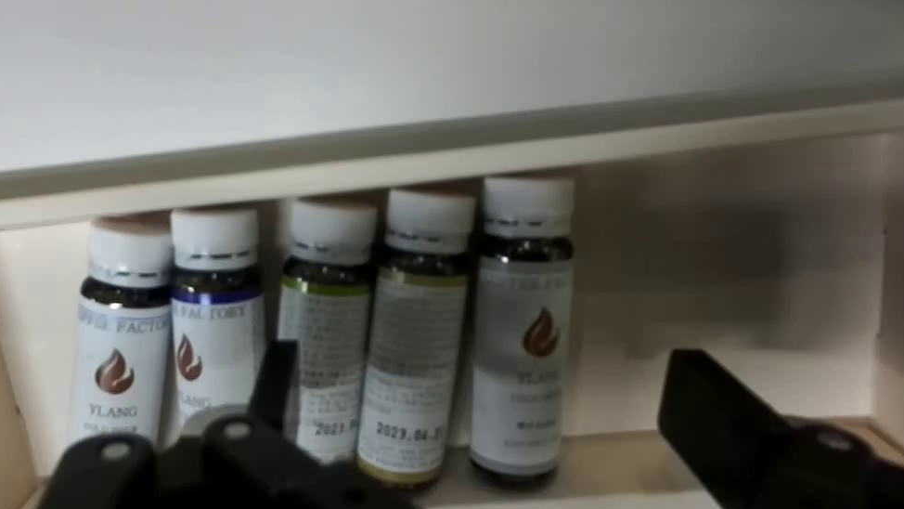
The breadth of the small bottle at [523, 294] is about 2.3 cm.
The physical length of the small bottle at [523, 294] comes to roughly 8.2 cm.
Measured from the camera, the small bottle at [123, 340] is 17.9 cm away.
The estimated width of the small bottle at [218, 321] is 2.3 cm.
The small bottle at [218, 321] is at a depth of 17.7 cm.
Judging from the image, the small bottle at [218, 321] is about 5.3 cm long.
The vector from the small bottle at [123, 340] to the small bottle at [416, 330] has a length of 7.7 cm.
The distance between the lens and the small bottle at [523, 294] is 16.9 cm.
